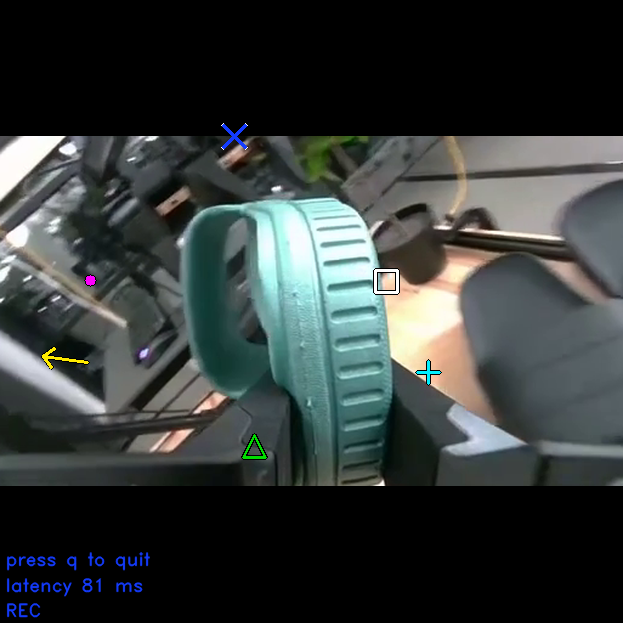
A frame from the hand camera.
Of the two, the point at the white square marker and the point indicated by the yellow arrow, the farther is the point indicated by the yellow arrow.
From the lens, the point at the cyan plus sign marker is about 35.4cm away.
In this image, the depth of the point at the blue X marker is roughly 34.9cm.
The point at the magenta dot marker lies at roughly 339.3cm from the camera.
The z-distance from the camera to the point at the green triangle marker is 6.0cm.
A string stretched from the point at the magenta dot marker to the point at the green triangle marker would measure 387.1cm.
